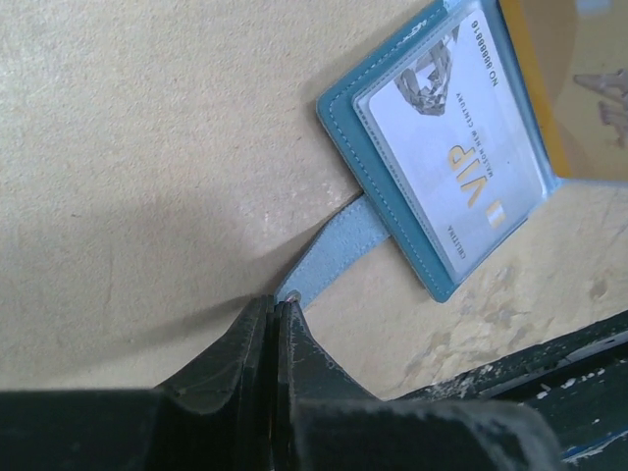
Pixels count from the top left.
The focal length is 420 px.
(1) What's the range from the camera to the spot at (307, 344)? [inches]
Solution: Approx. 4 inches
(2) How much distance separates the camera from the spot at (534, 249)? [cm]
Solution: Approx. 21 centimeters
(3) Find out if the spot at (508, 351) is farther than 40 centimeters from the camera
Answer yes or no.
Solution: No
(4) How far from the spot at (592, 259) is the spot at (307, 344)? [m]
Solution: Approx. 0.20 meters
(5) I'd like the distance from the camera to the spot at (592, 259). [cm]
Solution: Approx. 23 centimeters
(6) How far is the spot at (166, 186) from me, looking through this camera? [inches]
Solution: Approx. 5 inches
